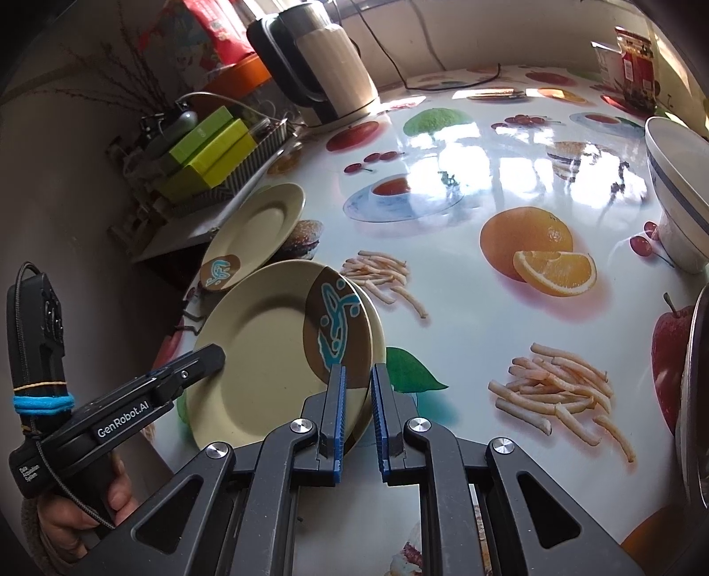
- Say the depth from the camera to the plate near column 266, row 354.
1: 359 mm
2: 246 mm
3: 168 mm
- 3: 168 mm
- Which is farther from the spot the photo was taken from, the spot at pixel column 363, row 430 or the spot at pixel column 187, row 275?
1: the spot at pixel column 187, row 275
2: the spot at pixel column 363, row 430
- 1: the spot at pixel column 187, row 275
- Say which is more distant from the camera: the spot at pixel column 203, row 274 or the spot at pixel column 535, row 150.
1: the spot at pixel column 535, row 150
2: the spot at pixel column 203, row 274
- 2: the spot at pixel column 203, row 274
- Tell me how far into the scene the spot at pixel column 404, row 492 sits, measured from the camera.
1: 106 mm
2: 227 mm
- 1: 106 mm
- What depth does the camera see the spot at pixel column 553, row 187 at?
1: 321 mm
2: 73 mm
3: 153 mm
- 3: 153 mm
